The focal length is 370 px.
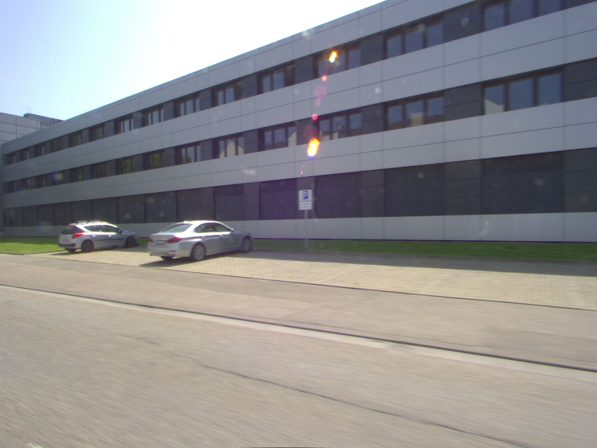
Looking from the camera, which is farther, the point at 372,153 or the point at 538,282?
the point at 372,153

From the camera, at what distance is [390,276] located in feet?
30.8

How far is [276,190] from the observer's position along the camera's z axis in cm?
2181

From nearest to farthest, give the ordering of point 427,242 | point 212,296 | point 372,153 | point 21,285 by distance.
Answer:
point 212,296
point 21,285
point 427,242
point 372,153

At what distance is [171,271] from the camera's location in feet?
37.7

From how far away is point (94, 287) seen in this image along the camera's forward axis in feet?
29.9

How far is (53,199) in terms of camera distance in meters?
37.5

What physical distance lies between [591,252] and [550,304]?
274 inches

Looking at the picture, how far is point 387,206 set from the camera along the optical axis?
715 inches

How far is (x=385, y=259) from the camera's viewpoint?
41.4 feet

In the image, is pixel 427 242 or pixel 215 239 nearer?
pixel 215 239

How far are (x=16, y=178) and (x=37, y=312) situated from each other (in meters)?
46.4

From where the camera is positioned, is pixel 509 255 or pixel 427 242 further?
pixel 427 242

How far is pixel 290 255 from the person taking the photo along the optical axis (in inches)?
577

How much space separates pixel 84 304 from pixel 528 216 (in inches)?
609

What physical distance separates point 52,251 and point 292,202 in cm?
1351

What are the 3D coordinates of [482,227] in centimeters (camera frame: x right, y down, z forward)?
(769, 16, 1571)

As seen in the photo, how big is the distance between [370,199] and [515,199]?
615 centimetres

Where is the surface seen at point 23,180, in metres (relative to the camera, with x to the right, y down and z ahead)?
(-32.46, -4.96, 42.01)

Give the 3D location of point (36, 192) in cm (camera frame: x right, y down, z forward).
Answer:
(-2900, -339, 3950)

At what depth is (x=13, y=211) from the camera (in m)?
43.6

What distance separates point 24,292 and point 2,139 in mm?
49650

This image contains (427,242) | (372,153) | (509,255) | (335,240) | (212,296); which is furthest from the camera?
(335,240)
